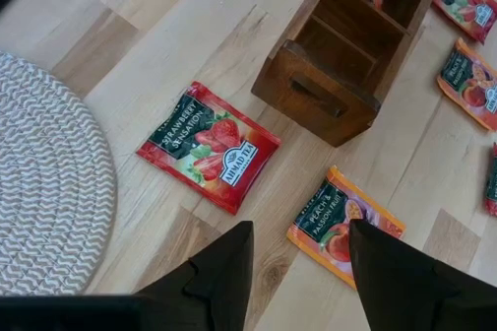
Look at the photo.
If you convert top-origin pixel y to y-up coordinates using y' = height - y, which has the larger y', the red strawberry sachet at [209, 147] or the orange peach sachet at [341, 226]?
the red strawberry sachet
Which side of the orange peach sachet at [341, 226], right or left from the camera's view, can a gripper come in from sideways with no risk of bumping the red strawberry sachet at [209, 147]?
right
If you tore the picture into two strips with a vertical tear separating the red strawberry sachet at [209, 147] from the orange peach sachet at [341, 226], which strip would the red strawberry sachet at [209, 147] be on, the right or left strip?
left
